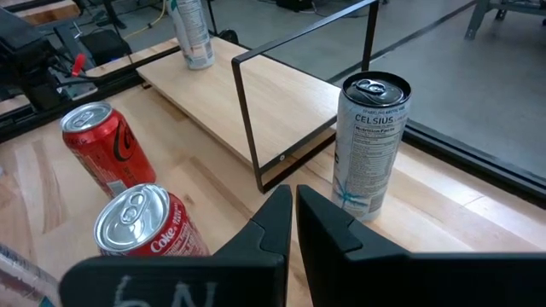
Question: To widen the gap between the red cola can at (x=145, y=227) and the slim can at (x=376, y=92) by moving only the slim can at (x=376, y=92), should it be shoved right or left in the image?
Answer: right

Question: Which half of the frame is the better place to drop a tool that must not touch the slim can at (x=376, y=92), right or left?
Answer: left

